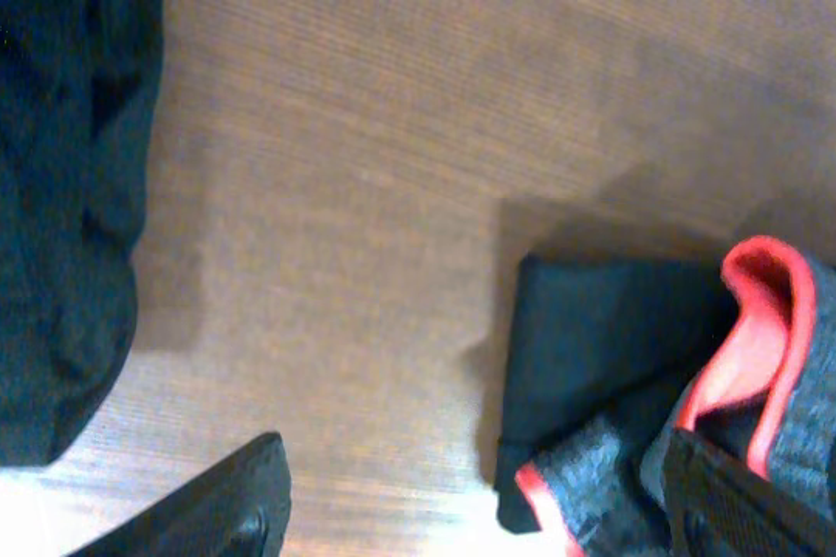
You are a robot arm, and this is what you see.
<question>would 20 centimeters of forward travel leave the gripper short of the dark garment at (x=70, y=48)
Answer yes or no.</question>
<answer>no</answer>
<question>Which way should I jog the tool to line it up with the dark garment at (x=70, y=48), left or right?</question>
<answer>left</answer>
<question>How much up-down offset separates the dark garment at (x=70, y=48) from the TCP's approach line in the tool frame?</question>
<answer>up by 6.8 centimeters</answer>
